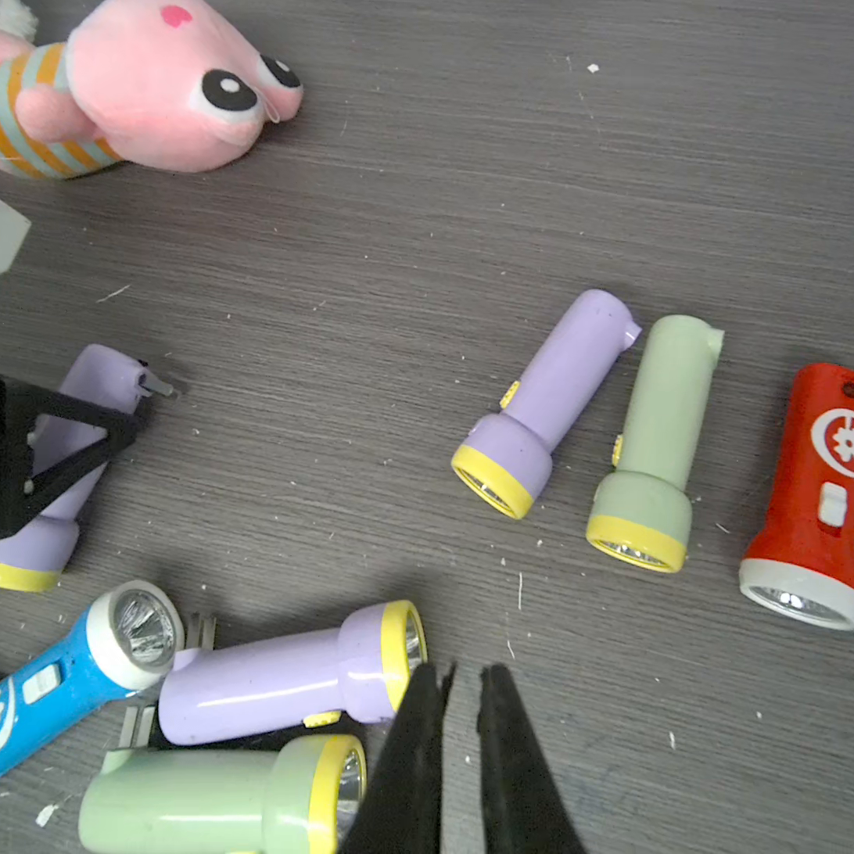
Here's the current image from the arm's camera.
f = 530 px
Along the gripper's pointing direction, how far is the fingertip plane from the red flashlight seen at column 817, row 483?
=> Estimated 13.4 cm.
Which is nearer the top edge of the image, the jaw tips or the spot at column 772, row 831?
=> The jaw tips are closer to the top edge than the spot at column 772, row 831.
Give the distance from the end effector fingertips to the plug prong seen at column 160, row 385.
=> 29.6 cm in a straight line.
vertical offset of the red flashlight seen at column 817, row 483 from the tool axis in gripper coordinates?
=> Move 5.4 cm down.
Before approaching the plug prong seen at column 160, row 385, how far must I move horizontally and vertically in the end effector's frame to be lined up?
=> You'd move 19.0 cm left and 5.2 cm down.
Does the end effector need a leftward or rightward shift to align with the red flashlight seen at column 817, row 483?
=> Pretty sure it's right.
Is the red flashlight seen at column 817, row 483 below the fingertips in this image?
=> No.
